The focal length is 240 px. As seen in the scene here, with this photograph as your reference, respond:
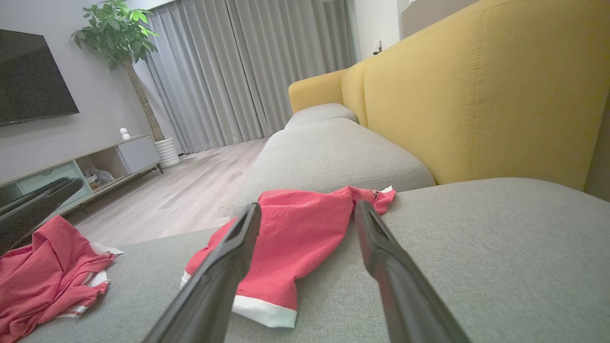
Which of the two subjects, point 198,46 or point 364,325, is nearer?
point 364,325

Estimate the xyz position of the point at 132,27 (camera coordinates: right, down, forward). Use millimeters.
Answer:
(-1956, -1852, 2554)

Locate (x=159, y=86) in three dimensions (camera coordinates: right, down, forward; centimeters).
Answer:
(-216.6, -154.1, 342.3)

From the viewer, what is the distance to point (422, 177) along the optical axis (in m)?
0.60

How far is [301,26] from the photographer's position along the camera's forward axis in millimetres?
3090

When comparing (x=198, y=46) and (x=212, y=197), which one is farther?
(x=198, y=46)

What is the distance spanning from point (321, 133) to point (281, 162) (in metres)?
0.35

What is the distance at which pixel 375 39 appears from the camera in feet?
6.76

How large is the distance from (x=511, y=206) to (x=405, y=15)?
154.8cm

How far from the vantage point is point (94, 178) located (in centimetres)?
213.6

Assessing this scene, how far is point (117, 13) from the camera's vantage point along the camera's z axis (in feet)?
8.12

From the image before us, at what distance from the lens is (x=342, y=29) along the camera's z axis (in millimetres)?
3090

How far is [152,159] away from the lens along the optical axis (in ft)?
8.92

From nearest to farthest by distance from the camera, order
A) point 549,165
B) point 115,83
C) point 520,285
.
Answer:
point 520,285 < point 549,165 < point 115,83

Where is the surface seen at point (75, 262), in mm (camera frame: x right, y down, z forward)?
(-375, 116, 368)

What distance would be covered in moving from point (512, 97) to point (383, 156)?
11.74 inches

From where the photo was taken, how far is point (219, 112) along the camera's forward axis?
3.57 m

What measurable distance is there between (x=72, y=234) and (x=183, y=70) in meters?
3.72

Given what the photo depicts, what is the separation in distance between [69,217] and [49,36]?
172.7cm

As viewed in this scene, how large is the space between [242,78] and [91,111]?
1.84 m

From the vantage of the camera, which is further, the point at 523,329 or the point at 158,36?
the point at 158,36

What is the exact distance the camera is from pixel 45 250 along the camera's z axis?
0.34m

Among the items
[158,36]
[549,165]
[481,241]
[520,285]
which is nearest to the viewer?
[520,285]
